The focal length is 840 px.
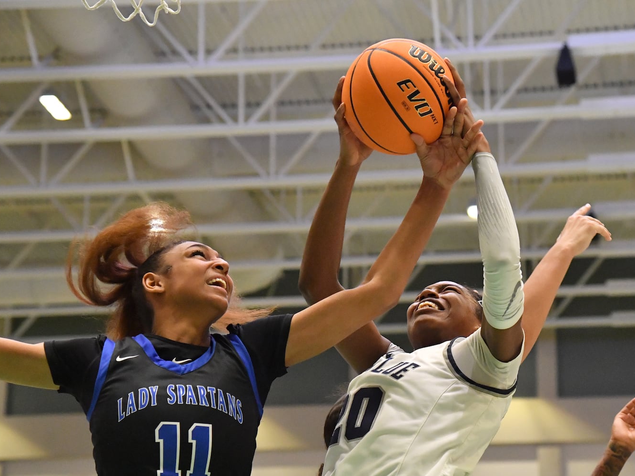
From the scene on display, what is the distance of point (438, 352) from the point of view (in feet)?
8.54

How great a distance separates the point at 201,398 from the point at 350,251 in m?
10.8

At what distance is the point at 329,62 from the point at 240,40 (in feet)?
3.96

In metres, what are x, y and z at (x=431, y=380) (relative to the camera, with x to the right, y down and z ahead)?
(0.34, 0.43, 2.50)

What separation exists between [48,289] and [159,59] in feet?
14.6

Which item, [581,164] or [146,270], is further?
[581,164]

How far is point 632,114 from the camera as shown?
7.71 metres

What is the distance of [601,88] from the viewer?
10.2 m

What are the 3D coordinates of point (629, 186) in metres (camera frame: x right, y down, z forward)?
(4.25, -0.70, 11.38)

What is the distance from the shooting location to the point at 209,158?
32.1 feet

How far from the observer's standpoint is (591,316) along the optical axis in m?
12.9

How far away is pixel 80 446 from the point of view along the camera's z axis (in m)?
13.5

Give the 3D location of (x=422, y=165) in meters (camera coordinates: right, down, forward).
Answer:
(0.33, -0.23, 2.67)

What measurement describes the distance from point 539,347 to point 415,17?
622 cm

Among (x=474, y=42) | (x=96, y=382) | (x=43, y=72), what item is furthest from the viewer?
(x=474, y=42)

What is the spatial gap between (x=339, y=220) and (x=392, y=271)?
0.44 metres

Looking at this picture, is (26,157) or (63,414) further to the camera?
(63,414)

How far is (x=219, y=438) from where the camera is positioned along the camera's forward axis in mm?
2235

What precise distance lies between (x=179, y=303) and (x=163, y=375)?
0.90 ft

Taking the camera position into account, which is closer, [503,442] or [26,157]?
[26,157]

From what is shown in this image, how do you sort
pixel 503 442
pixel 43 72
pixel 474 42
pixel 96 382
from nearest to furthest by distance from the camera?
pixel 96 382 → pixel 43 72 → pixel 474 42 → pixel 503 442

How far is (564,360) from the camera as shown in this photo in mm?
12951

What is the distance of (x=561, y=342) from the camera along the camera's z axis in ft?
42.7
